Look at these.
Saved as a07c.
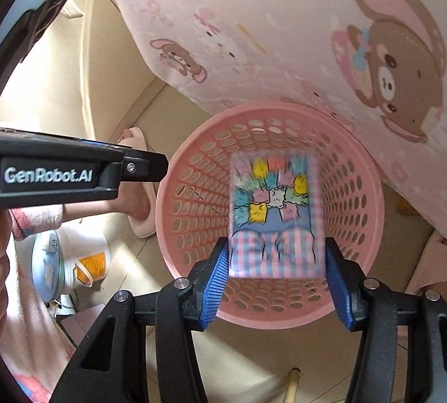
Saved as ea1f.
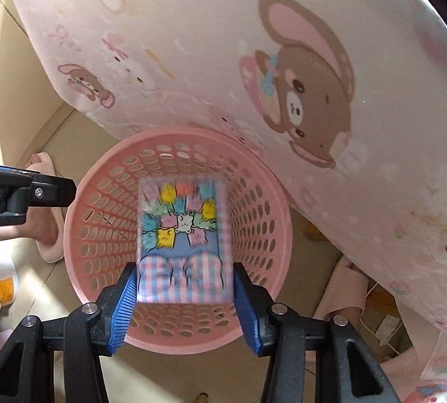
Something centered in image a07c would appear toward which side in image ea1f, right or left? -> Left.
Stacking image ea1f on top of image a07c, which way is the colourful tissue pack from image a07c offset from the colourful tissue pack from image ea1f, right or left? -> Right.
